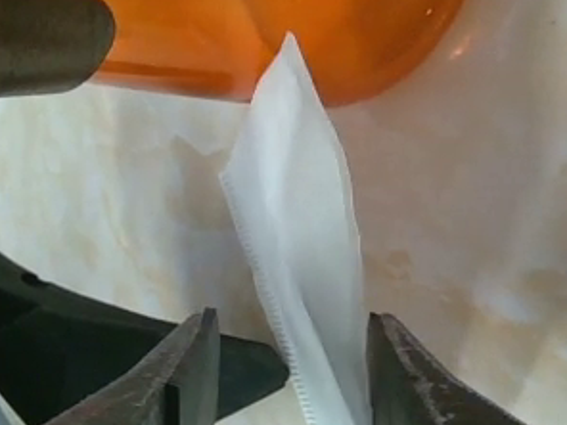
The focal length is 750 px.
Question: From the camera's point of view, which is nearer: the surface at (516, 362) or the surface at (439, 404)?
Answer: surface at (439, 404)

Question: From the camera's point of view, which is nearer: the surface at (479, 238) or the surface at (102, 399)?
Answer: surface at (102, 399)

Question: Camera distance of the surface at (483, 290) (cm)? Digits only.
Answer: 16.3

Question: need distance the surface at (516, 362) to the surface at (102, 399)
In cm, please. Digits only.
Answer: 9.7

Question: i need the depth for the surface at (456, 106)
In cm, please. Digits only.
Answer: 15.9

